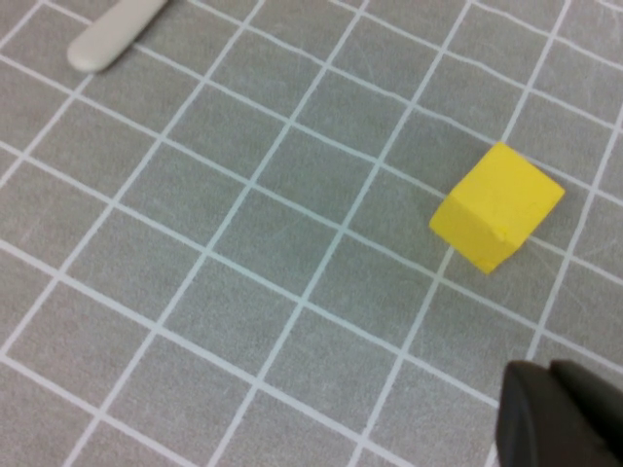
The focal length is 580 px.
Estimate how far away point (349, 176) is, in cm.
28.0
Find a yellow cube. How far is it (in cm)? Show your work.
Pixel: (496, 206)
Opposite edges: (458, 250), (531, 165)
Span in the image = sqrt((531 - 458)^2 + (250 - 165)^2) = 112 px
Real span ≈ 4.8 cm
Distance from the camera = focal length * real span / span in the image = 580 * 4.8 / 112 = 24.9 cm
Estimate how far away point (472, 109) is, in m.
0.300
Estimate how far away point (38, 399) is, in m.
0.233
